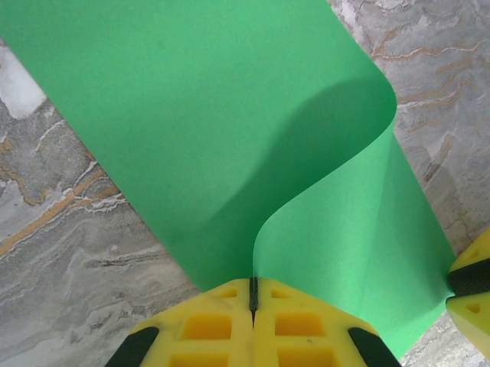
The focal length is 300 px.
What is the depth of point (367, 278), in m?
0.12
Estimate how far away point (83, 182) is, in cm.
8.6
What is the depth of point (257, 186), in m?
0.10
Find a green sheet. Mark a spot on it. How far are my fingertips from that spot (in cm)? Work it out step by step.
Where the fingertips would meet: at (253, 296), depth ~ 9.3 cm
Green sheet: at (237, 118), depth ~ 9.8 cm
Ahead = object depth - fingertip depth = 9.8 - 9.3 = 0.5 cm
Right of the fingertips ~ -0.5 cm
Down from the fingertips ~ -5.7 cm
Straight-line distance = sqrt(ahead**2 + right**2 + down**2) = sqrt(0.5**2 + (-0.5)**2 + (-5.7)**2) = 5.7 cm
